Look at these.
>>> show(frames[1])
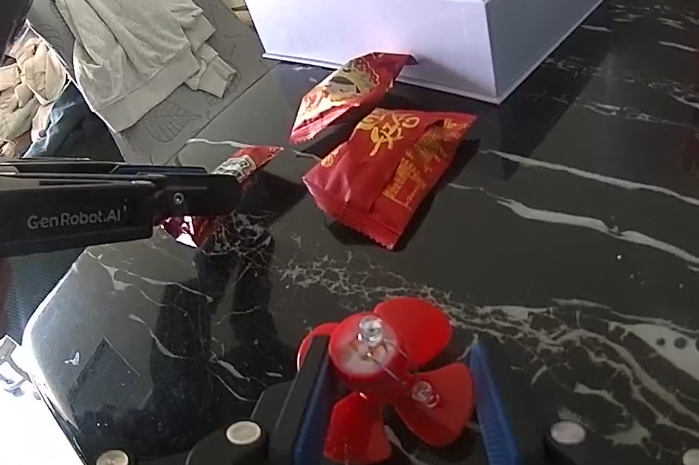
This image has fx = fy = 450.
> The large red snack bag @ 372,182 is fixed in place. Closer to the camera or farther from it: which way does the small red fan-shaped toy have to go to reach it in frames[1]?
farther
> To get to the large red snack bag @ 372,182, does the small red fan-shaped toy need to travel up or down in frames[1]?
up
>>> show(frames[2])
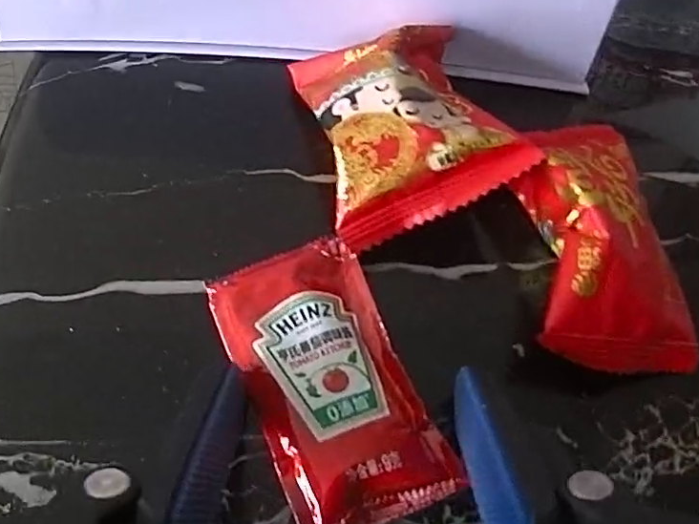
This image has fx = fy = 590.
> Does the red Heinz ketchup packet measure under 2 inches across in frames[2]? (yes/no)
Yes
